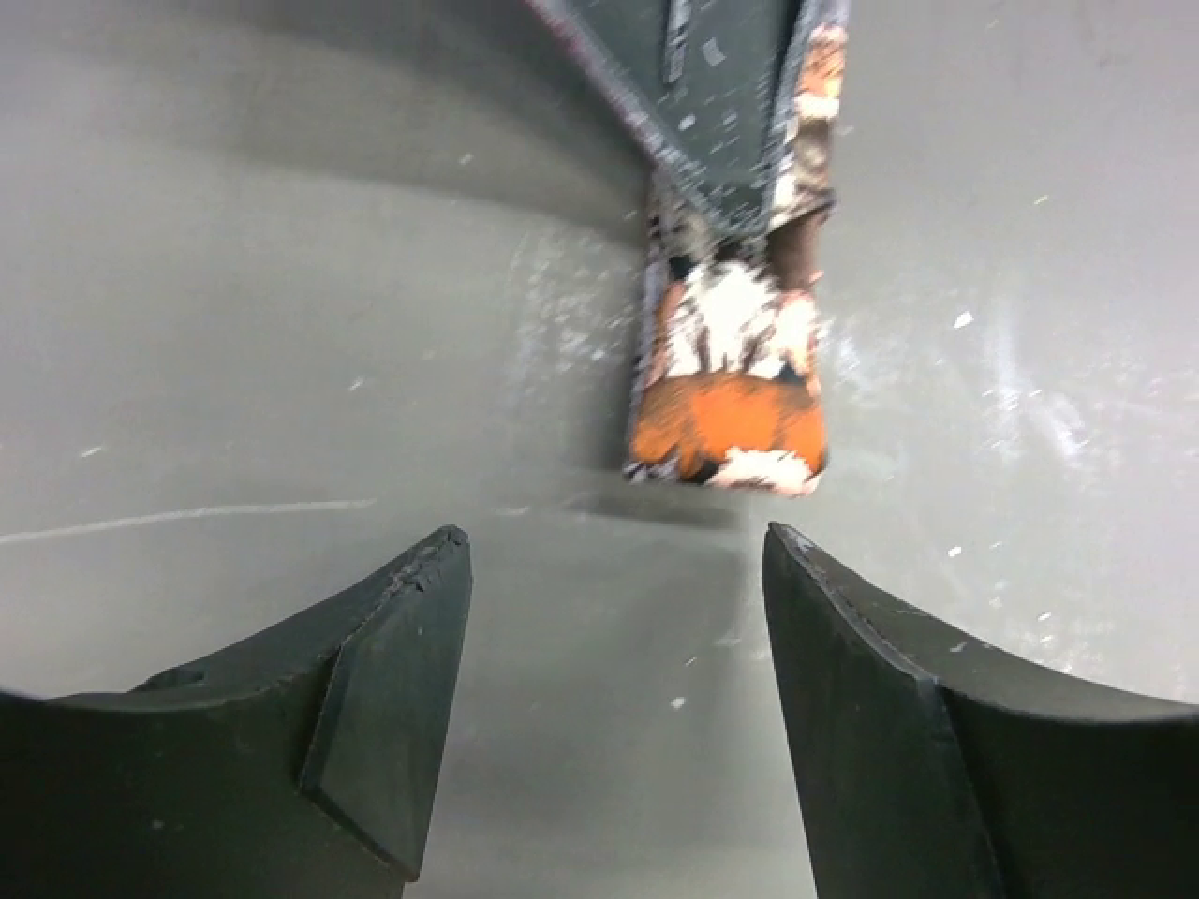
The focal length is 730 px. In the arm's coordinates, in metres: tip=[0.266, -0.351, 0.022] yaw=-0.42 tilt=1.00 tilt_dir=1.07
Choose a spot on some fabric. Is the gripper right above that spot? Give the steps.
Fabric: pixel (725, 403)
Where the gripper would land: (610, 544)
Offset right in the image: about 0.019 m
Offset up in the image: about 0.025 m
Image right, in the arm's axes = (cos(yaw), sin(yaw)) = (cos(-0.42), sin(-0.42)) = (0.913, -0.408)
Image up, in the arm's axes = (-sin(yaw), cos(yaw)) = (0.408, 0.913)
Move = offset right * image right + offset up * image up = 0.019 * (0.913, -0.408) + 0.025 * (0.408, 0.913) = (0.028, 0.015) m
New position = tip + move = (0.266, -0.351) + (0.028, 0.015) = (0.294, -0.336) m
Length of the move = sqrt(0.028^2 + 0.015^2) = 0.032 m
Lined up (within 0.02 m)? 0.032 >= 0.02, so no
